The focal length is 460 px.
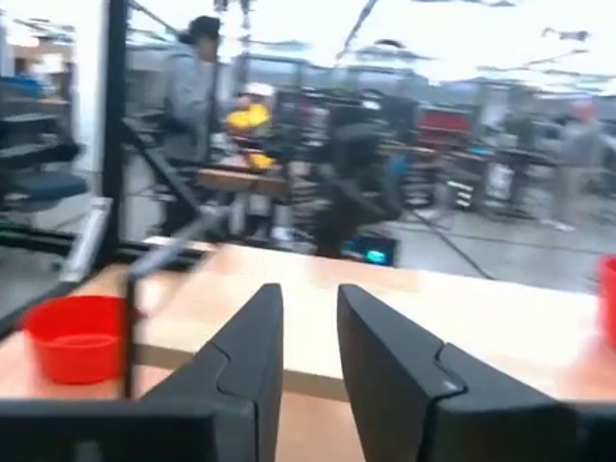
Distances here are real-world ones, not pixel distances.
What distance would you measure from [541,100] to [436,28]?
84.2 cm

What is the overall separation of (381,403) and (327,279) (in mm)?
338

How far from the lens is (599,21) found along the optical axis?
3126mm

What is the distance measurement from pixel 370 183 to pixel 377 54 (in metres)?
2.730

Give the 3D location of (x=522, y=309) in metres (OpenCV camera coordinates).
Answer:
(0.196, 0.072, 0.440)

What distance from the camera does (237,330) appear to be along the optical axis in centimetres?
7.6

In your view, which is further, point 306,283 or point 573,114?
point 573,114

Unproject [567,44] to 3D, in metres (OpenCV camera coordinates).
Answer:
(1.656, -1.203, 3.108)

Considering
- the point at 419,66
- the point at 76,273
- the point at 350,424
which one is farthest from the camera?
the point at 419,66

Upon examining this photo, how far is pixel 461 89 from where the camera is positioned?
314.1cm

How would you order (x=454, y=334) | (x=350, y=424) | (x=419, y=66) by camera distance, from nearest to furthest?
(x=454, y=334) < (x=350, y=424) < (x=419, y=66)

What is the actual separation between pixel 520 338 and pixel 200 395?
0.354 meters

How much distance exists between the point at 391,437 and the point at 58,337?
0.502 m

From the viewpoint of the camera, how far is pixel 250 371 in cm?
6.4

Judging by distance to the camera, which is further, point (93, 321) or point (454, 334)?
point (93, 321)

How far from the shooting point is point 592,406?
3.8cm

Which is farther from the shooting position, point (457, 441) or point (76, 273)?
point (76, 273)

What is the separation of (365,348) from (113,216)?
2.026ft

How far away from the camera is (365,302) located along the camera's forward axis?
94 mm

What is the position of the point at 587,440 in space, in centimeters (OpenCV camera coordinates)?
(2.2, 1.7, 3.8)

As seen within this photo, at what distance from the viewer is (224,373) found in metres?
0.061

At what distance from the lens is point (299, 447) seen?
1.292ft

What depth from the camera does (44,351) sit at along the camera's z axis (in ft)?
1.351
